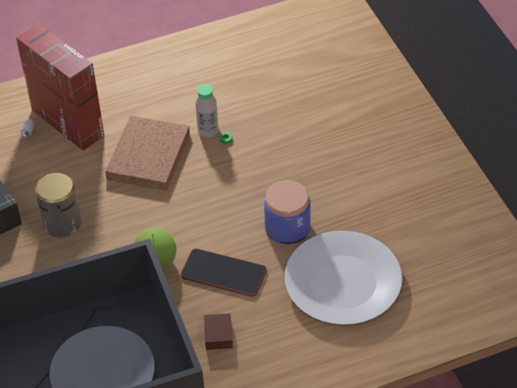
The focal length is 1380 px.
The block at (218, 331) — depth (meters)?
It's roughly 2.44 m from the lens.

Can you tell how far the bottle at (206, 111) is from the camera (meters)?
Its depth is about 2.73 m.

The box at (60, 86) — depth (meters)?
I'd estimate 2.66 m.

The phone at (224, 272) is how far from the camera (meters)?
Depth: 2.55 m.

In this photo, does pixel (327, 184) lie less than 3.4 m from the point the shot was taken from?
yes

